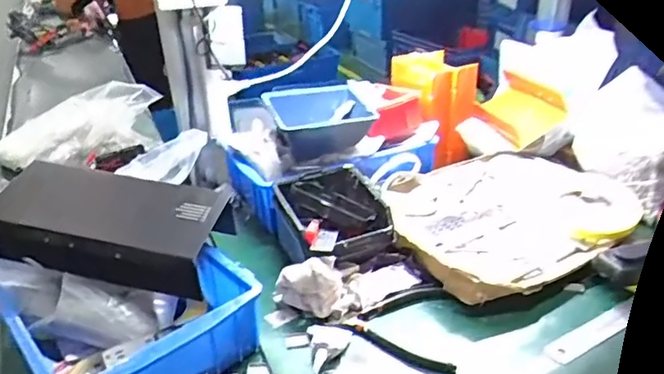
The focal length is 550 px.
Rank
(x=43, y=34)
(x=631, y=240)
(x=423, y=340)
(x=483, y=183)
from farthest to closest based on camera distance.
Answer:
1. (x=43, y=34)
2. (x=483, y=183)
3. (x=631, y=240)
4. (x=423, y=340)

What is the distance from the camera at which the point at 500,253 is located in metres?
0.647

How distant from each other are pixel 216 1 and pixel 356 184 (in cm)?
30.7

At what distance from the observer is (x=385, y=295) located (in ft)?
2.032

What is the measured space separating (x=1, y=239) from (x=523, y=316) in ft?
1.839

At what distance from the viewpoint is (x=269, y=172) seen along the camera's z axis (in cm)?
73.9

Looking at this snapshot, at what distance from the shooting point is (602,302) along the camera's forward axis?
1.963 ft

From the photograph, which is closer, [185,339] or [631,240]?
[185,339]

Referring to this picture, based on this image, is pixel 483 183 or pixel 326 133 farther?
pixel 483 183

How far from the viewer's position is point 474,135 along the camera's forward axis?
0.855 metres

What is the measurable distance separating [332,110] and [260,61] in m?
2.121

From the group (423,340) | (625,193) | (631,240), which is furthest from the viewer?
(625,193)

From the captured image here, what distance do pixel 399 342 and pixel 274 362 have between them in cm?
13.1

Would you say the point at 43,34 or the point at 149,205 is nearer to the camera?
the point at 149,205

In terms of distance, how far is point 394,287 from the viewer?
24.81 inches

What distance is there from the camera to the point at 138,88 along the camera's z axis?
1073mm

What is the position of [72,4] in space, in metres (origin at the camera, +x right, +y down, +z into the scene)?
(-1.131, -0.795, 2.377)

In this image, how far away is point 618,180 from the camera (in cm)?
71.9

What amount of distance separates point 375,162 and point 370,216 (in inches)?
4.26

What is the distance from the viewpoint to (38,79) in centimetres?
141.7

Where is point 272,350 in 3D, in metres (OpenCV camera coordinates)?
(-0.062, 0.171, 0.570)

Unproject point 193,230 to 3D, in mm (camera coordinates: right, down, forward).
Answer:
(-149, 47, 590)

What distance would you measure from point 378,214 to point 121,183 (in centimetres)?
29.8
